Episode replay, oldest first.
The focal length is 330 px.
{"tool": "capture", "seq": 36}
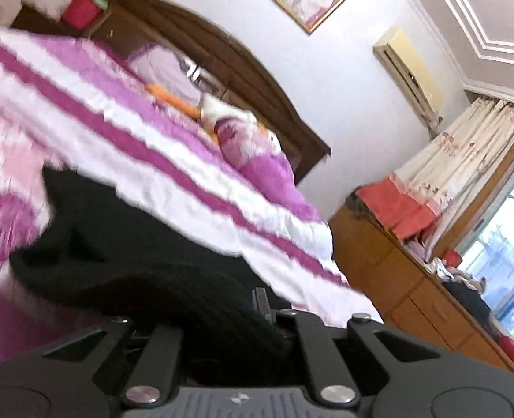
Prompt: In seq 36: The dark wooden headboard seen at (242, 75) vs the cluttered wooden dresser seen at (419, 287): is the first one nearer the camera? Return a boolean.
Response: false

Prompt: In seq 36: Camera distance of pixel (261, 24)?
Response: 2.12 meters

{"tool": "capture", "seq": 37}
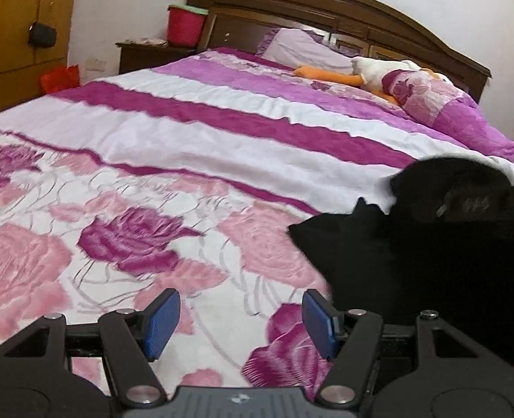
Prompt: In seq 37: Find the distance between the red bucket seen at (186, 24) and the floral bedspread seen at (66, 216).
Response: 1.88 meters

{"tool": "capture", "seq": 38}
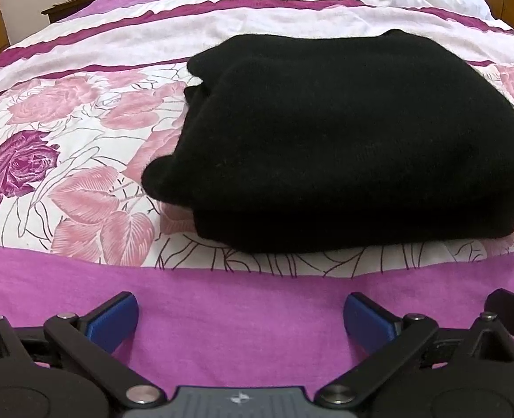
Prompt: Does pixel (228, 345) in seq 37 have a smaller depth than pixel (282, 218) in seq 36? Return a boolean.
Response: true

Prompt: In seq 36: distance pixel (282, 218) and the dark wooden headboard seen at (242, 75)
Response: 1.51 meters

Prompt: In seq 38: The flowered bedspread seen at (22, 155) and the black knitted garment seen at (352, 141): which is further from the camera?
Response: the flowered bedspread

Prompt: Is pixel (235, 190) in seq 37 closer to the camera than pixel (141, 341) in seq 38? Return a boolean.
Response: false

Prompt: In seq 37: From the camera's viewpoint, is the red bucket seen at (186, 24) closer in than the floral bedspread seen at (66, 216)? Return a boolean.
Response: false

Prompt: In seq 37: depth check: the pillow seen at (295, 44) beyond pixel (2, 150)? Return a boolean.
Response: true

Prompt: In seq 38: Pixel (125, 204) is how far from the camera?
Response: 0.18 meters

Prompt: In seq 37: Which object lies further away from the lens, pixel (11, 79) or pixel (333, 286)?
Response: pixel (11, 79)

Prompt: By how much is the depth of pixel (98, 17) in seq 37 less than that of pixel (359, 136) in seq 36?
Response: 0.73 meters

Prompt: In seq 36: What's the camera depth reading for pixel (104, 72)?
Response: 1.27 meters

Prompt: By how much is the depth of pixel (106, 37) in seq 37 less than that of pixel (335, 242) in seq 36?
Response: 0.67 meters

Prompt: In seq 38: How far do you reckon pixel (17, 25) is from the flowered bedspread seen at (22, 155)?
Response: 2.66 meters

